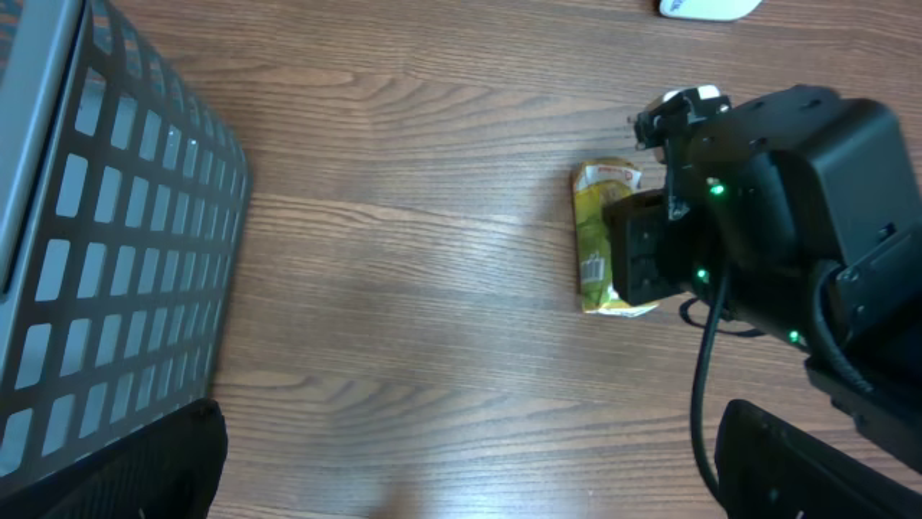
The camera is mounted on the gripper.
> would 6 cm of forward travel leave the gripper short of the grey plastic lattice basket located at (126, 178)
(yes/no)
yes
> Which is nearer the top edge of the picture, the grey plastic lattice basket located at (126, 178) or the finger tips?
the grey plastic lattice basket located at (126, 178)
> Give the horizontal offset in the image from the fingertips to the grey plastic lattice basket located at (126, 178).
16.6 cm left
